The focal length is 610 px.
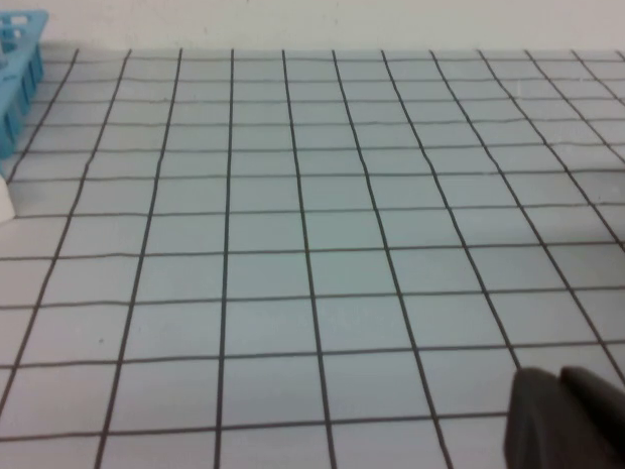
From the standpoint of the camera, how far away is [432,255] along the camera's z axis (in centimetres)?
37.8

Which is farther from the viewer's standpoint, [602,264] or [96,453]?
[602,264]

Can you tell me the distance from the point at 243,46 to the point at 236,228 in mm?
281

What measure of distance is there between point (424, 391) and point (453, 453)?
33 mm

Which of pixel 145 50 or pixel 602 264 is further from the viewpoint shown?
pixel 145 50

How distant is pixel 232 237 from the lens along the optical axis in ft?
1.24

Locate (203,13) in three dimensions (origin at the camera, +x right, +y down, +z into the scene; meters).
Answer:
(-0.103, -0.207, 0.577)

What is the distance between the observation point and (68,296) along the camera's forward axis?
33.1cm

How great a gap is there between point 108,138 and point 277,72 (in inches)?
7.07

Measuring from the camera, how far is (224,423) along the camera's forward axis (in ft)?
0.91

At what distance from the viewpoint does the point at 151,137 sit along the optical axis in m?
0.46

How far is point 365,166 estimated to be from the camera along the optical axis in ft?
1.48

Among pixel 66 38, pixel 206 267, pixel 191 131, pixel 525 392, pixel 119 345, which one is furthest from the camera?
pixel 66 38

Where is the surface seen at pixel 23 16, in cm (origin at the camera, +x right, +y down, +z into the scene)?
(-23.9, -18.1, 50.9)

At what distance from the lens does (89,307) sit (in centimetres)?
32.6

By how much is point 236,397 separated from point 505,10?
49.4 cm

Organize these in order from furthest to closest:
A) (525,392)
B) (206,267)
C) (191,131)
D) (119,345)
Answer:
(191,131), (206,267), (119,345), (525,392)

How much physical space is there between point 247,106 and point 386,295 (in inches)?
9.34

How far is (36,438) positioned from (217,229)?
0.16 meters

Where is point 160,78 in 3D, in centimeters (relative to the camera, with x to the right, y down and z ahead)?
(-13.3, -13.8, 53.9)

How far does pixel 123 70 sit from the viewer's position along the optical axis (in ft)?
1.79

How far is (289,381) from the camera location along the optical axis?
297mm

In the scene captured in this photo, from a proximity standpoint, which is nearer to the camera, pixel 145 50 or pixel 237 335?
pixel 237 335
